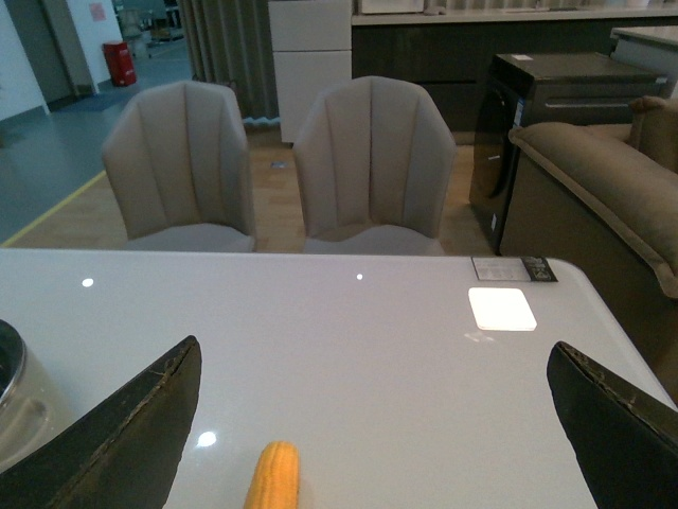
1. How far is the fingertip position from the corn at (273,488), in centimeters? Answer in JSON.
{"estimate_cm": 31.8}
